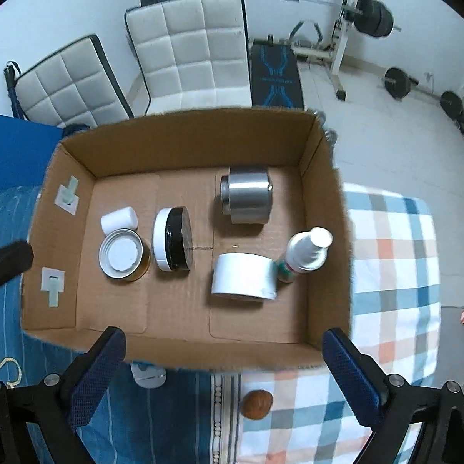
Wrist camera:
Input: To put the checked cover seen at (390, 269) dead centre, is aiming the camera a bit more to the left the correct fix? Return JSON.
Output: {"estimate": "no"}
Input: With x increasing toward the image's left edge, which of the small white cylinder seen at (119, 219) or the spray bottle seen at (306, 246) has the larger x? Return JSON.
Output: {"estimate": "the small white cylinder"}
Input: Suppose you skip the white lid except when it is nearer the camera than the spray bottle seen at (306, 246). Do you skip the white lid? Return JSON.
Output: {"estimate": "yes"}
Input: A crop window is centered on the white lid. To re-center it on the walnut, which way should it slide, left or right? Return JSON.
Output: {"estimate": "right"}
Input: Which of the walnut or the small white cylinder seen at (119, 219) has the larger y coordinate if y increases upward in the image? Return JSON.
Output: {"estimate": "the small white cylinder"}
